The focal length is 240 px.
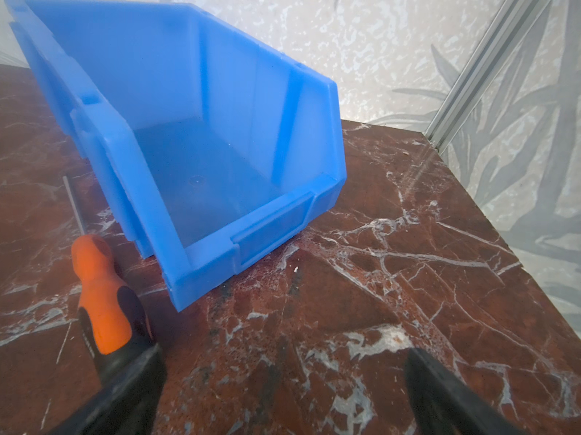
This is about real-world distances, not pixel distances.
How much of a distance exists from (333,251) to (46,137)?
315 millimetres

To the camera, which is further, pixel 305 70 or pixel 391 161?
pixel 391 161

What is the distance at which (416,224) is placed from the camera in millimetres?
274

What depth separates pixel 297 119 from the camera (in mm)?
207

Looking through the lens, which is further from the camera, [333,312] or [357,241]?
[357,241]

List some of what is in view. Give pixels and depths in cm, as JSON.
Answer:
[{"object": "blue bin", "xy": [228, 75], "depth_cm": 25.0}]

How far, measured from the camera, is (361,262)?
0.224 meters

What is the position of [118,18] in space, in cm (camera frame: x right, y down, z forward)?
(-15.6, -16.9, 21.7)

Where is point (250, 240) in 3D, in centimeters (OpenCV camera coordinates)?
(-2.6, 1.4, 15.5)

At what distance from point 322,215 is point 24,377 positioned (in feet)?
0.764

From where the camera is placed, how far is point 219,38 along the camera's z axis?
9.38 inches

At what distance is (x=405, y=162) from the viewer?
0.356 meters

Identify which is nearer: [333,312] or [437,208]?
[333,312]

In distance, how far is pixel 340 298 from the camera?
0.196 meters

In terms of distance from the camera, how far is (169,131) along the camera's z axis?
0.287m

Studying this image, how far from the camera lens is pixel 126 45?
0.232 m

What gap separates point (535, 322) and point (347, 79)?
0.374m

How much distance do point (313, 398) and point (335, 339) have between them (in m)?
0.038
